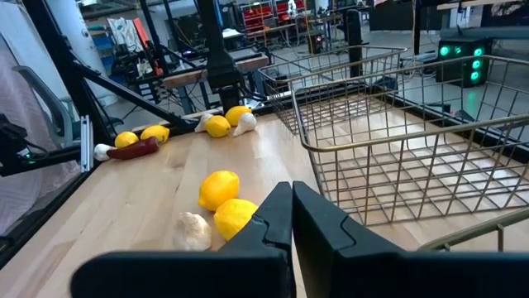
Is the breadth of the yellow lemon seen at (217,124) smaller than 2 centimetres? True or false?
False.
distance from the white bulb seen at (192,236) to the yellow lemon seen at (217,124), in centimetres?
Roughly 36.2 centimetres in a straight line.
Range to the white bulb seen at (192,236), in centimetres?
About 31.0 centimetres from the camera.
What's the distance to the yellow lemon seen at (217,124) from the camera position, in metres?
The depth is 0.634 metres.
